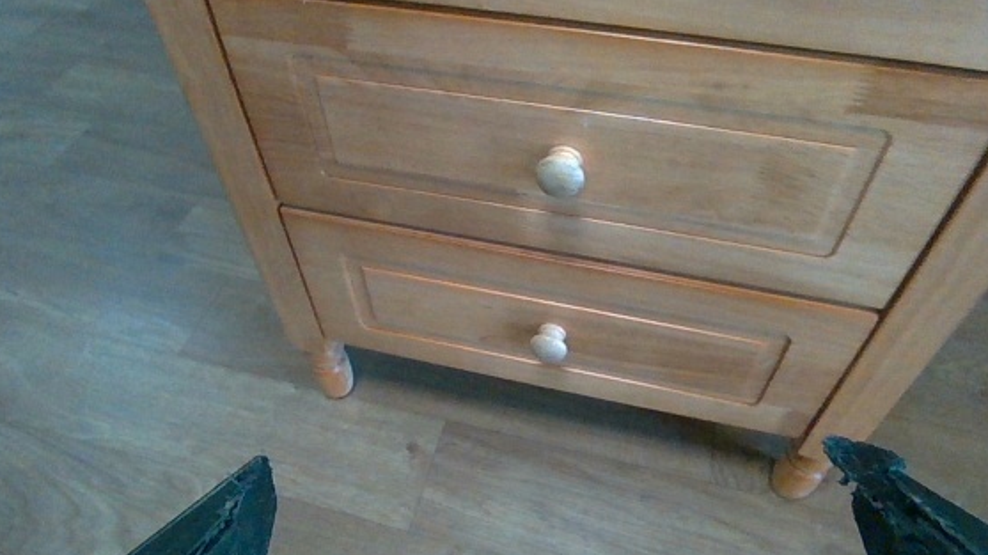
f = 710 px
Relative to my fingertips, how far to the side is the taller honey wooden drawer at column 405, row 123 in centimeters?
left 5.6
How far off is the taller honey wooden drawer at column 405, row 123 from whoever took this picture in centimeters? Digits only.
37.7
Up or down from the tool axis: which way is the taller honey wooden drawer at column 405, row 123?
down
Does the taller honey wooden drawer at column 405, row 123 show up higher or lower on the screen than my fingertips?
higher
